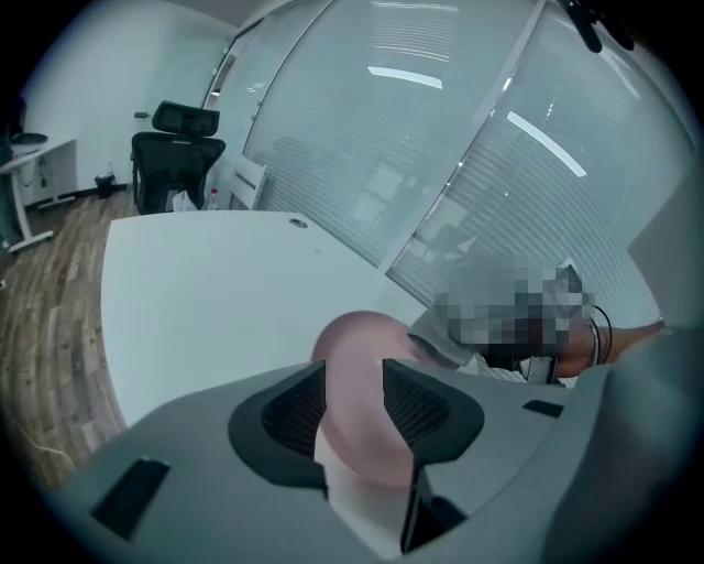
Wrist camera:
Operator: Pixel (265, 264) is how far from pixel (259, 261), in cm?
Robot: 1.5 cm
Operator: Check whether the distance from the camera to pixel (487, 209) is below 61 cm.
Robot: yes
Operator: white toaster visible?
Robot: no
